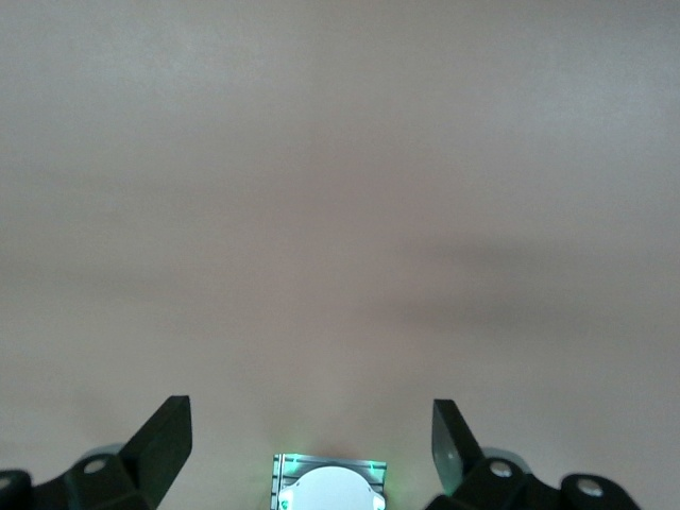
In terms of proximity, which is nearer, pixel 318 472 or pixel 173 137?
pixel 173 137

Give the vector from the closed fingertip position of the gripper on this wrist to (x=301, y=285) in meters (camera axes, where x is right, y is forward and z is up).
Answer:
(-0.051, 0.446, 0.017)

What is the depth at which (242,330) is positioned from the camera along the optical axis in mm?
632

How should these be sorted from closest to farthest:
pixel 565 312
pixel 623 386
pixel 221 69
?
pixel 221 69
pixel 565 312
pixel 623 386

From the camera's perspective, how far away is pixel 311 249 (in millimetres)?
593

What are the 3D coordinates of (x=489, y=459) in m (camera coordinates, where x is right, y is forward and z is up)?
(0.039, 0.109, -0.054)

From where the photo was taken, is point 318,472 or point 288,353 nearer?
point 288,353

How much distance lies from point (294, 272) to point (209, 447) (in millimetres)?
355

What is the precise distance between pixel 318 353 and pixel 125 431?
361 millimetres

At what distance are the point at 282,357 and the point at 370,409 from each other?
172 mm

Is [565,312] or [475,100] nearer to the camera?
[475,100]

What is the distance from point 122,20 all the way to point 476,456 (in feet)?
1.998

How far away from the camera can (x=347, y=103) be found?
1.755 feet

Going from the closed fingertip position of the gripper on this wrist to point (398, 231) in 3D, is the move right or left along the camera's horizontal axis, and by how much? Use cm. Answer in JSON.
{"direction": "right", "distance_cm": 9.1}

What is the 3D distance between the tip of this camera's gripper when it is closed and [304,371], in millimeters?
507

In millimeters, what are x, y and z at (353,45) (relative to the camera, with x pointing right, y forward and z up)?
(13, 514, 266)

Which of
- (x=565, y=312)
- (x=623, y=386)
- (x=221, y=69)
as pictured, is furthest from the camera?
(x=623, y=386)

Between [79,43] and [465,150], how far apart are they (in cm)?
51.5

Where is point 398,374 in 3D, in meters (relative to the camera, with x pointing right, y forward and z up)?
(0.090, 0.656, -0.188)

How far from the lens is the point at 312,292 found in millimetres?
614

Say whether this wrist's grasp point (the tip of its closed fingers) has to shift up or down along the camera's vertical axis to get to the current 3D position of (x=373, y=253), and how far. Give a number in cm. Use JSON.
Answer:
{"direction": "up", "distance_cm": 6.4}

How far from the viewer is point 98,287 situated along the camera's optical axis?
610mm

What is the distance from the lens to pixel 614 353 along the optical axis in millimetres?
647

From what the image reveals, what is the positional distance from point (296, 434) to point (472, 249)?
1.374ft

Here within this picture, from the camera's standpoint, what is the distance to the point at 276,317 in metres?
0.625

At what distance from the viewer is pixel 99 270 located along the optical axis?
0.602 metres

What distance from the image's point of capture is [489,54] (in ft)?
1.700
